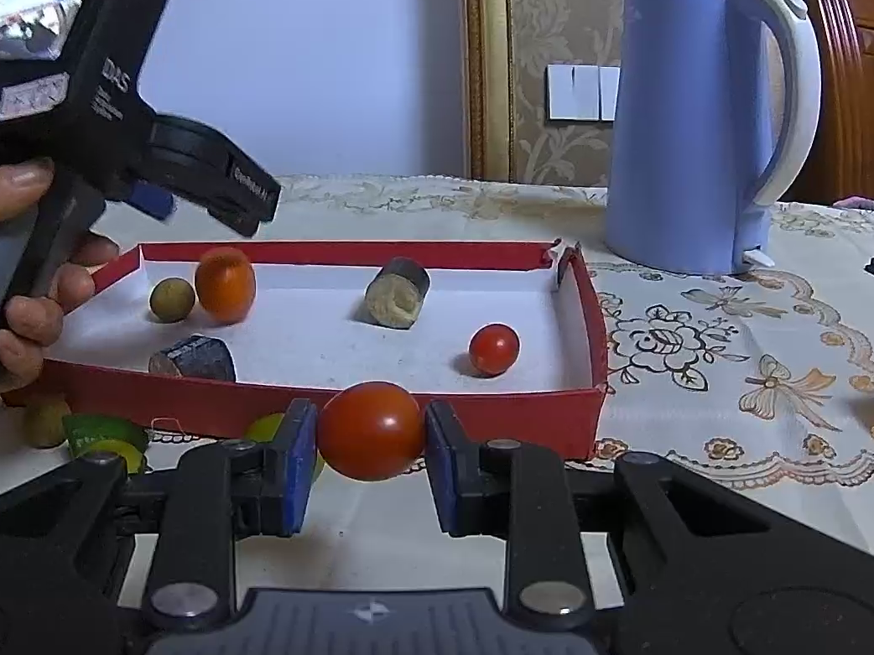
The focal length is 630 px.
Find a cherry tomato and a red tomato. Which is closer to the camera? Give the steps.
Cherry tomato: pixel (495, 348), depth ≈ 31.9 cm
Red tomato: pixel (369, 430), depth ≈ 13.2 cm
Compare the depths: 13.2 < 31.9
Closer to the camera: red tomato
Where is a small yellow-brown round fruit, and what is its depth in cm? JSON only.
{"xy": [173, 300], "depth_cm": 40.1}
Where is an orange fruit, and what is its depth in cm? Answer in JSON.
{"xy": [226, 284], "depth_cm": 38.6}
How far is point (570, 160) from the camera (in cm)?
101.3
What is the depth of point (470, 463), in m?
0.102
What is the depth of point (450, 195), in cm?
71.3
